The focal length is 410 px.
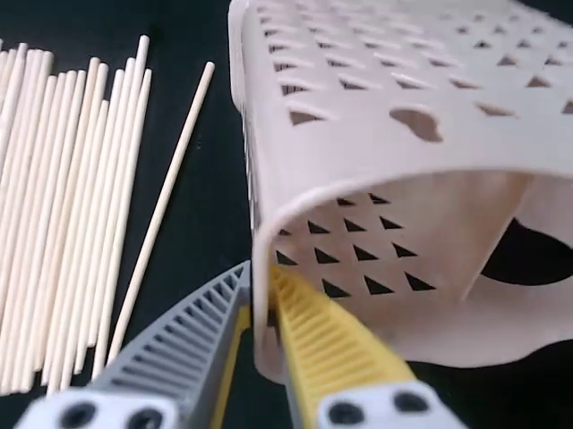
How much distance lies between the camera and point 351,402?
7.2 centimetres

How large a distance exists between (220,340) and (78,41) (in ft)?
0.810

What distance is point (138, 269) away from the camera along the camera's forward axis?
0.228 meters

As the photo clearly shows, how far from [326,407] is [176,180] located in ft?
0.622

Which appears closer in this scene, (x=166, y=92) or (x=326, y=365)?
(x=326, y=365)

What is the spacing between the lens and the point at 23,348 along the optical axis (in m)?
0.223

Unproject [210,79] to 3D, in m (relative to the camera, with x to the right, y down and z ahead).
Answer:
(-0.041, -0.081, 0.254)

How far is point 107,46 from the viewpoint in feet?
0.860

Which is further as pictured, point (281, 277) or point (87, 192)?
point (87, 192)

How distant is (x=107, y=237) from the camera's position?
0.766 feet

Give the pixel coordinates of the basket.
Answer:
(403, 90)

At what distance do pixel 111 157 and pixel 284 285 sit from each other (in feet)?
0.563

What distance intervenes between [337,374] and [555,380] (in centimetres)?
19.3

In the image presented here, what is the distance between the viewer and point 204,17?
264 mm

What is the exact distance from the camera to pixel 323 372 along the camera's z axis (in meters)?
0.084

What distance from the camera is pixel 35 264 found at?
233 mm

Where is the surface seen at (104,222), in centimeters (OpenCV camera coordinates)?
(-9.9, 0.7, 23.5)
